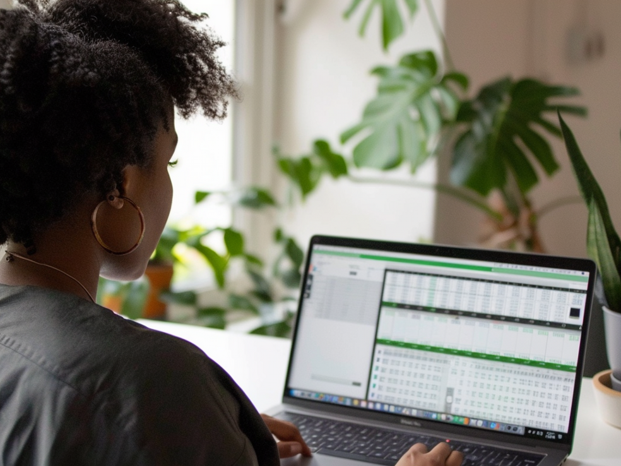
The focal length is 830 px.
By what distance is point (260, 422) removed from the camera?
2.59ft

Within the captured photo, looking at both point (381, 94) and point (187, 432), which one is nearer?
point (187, 432)

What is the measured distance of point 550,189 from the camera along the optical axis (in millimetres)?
2939

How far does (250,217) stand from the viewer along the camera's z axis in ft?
8.91

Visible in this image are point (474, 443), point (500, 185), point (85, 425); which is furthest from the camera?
point (500, 185)

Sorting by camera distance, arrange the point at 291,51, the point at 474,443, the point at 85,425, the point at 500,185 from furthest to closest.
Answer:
the point at 291,51 → the point at 500,185 → the point at 474,443 → the point at 85,425

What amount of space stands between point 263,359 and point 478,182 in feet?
3.14

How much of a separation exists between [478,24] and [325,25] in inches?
18.5

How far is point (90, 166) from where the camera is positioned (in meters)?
0.77

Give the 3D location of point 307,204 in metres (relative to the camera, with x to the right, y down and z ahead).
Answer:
(-0.01, -0.09, 2.70)

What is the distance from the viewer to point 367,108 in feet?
7.46

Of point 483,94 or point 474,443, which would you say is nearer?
point 474,443

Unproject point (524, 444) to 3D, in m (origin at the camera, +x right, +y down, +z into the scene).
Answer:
(0.28, 0.27, 1.09)

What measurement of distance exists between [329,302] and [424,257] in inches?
6.1

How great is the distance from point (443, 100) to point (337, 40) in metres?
0.50

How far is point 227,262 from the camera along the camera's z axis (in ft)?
7.13

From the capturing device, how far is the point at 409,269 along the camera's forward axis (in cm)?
120

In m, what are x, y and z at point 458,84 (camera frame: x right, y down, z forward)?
(0.40, -0.40, 2.30)

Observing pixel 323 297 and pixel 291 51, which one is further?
pixel 291 51

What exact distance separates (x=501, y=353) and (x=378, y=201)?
149cm

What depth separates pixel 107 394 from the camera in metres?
0.67

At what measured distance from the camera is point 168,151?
874 mm

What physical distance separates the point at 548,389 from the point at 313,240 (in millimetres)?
394
